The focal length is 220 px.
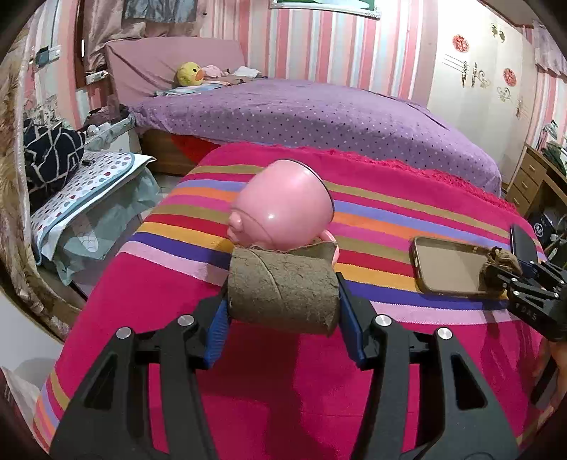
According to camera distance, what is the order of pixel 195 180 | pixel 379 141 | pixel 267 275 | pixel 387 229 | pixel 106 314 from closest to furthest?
pixel 267 275, pixel 106 314, pixel 387 229, pixel 195 180, pixel 379 141

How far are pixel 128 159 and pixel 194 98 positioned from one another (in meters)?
0.758

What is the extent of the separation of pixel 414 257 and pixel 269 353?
175 millimetres

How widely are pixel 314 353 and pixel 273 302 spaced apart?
0.071 metres

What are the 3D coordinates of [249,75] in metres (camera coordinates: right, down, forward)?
(-0.399, -1.765, 2.118)

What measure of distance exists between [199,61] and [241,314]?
7.378 feet

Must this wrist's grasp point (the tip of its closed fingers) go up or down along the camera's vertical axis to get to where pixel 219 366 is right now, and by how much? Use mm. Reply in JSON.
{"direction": "down", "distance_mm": 63}

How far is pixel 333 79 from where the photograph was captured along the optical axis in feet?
7.251

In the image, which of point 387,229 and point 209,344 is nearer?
point 209,344

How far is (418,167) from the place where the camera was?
0.795 meters

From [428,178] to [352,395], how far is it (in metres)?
0.324

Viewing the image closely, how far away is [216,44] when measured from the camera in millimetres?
1677

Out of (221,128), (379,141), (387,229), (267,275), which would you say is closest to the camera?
(267,275)

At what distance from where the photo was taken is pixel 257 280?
103 mm

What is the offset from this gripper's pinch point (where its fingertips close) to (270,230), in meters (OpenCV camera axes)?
(-0.009, -0.031, 0.030)

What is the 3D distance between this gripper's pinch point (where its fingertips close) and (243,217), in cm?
5.8

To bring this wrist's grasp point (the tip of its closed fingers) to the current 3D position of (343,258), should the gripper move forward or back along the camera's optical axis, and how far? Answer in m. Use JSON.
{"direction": "forward", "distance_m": 0.073}

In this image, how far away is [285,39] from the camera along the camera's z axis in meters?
1.983

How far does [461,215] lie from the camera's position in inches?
10.04

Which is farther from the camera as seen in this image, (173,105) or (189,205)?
(173,105)

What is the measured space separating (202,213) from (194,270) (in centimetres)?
7.8

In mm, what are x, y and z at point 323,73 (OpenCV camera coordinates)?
(492, -1867, 2191)

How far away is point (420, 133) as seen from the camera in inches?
29.71

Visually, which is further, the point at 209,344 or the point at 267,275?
the point at 267,275

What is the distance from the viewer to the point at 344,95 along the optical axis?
128.9 cm

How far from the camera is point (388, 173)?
302 mm

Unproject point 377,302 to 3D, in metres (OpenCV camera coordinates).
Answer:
(0.081, 0.066, 0.169)
